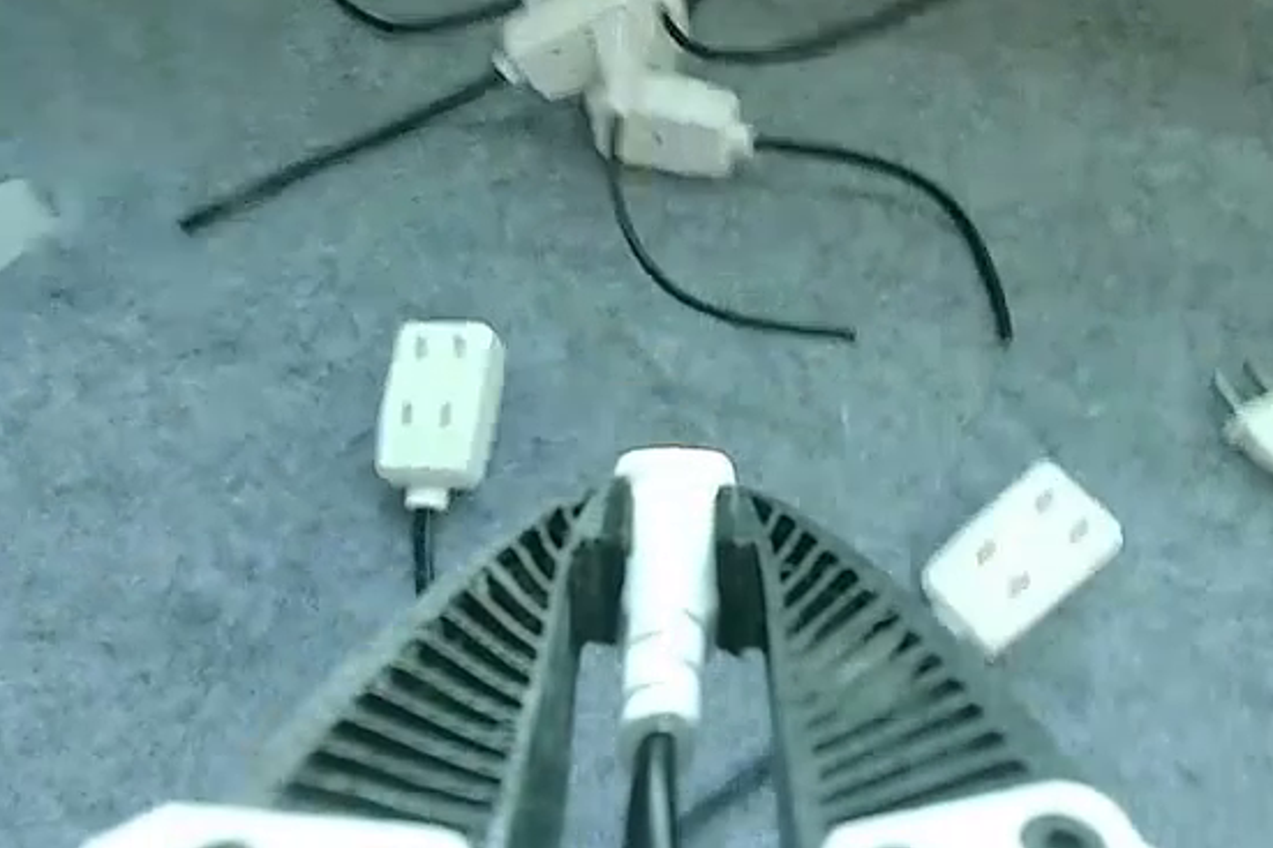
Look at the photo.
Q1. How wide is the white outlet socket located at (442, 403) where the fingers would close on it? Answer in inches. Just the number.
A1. 1.4

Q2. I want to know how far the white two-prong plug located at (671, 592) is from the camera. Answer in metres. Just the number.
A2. 0.116

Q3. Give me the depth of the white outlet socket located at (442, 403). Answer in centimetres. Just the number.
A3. 31.0

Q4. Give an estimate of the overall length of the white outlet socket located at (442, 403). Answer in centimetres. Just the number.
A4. 5.6

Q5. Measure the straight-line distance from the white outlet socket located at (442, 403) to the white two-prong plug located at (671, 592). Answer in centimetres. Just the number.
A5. 21.1

